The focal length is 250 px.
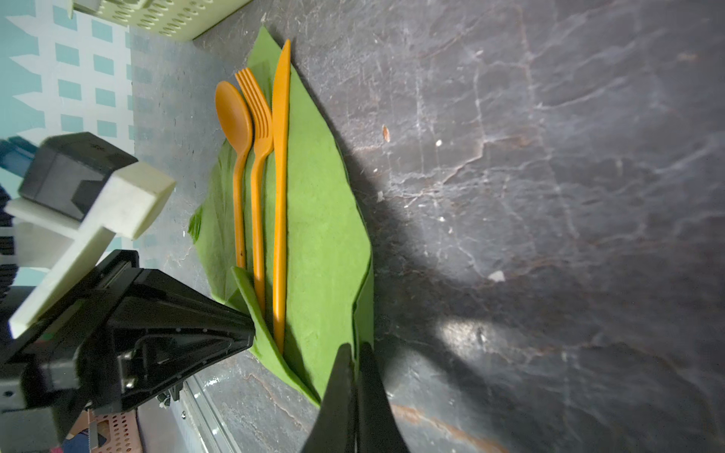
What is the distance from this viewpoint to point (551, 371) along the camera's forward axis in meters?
0.07

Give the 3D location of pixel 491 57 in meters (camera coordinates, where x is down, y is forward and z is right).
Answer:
(-0.048, 0.081, 0.043)

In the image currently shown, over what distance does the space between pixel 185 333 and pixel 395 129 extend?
0.544 ft

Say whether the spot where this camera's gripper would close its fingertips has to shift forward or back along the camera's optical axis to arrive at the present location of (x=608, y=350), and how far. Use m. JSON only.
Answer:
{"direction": "back", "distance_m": 0.028}

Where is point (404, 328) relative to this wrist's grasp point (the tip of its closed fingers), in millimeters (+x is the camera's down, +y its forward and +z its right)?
(-7, 13, 21)

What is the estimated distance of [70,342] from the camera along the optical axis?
0.388 feet

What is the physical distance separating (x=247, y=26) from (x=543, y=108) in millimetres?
196

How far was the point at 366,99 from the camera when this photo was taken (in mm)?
115

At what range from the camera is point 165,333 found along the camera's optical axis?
0.15 m

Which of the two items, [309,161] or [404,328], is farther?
[309,161]

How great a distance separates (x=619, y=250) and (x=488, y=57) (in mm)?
63

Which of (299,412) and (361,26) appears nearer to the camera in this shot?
(361,26)

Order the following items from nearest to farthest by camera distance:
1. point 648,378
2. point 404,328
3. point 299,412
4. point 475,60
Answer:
point 648,378
point 475,60
point 404,328
point 299,412

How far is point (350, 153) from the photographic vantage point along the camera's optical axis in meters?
0.12

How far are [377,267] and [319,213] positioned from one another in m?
0.04

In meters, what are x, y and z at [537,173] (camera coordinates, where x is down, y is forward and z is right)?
(-0.012, 0.074, 0.053)

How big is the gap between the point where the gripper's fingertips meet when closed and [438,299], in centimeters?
3.9

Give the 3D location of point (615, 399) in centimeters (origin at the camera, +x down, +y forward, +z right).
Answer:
(4.4, 6.6, 6.7)

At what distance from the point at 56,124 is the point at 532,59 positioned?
0.78 metres

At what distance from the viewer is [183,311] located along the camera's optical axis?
160 mm

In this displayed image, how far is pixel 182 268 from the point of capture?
327mm

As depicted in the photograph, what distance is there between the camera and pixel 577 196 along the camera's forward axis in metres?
0.07

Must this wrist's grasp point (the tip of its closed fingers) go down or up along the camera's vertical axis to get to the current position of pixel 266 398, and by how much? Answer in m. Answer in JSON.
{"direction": "down", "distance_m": 0.078}

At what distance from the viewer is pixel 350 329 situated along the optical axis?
0.400 feet

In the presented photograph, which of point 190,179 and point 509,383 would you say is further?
point 190,179

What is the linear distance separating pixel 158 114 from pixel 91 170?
33.3 centimetres

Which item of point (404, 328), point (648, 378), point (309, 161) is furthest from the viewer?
point (309, 161)
